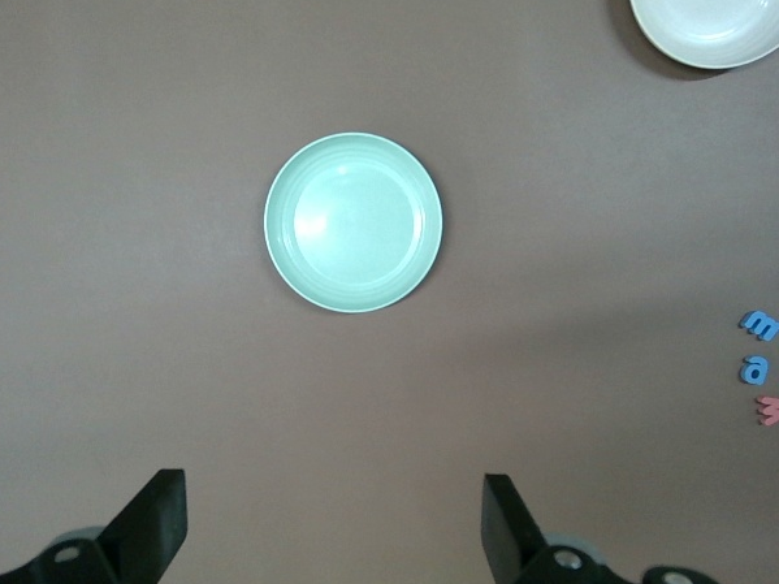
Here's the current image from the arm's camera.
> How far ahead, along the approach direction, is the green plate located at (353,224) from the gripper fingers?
roughly 432 mm
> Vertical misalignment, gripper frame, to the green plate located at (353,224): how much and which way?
up 122 mm
